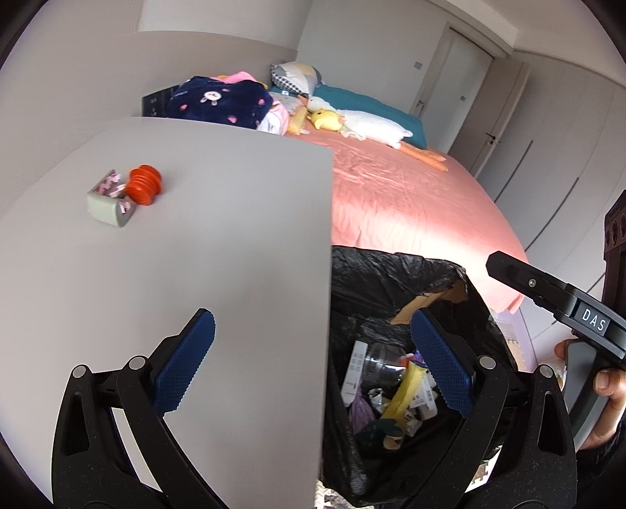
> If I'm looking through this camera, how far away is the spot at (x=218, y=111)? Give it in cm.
49.2 centimetres
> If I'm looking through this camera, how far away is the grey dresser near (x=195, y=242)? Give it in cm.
20.8 centimetres
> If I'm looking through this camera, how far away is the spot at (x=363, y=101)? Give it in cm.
161.9 centimetres
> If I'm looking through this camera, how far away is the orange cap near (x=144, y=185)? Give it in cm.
19.8 centimetres
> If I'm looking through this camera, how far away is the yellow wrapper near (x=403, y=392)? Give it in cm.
38.9 centimetres
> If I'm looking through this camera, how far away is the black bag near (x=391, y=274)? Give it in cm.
41.1 centimetres
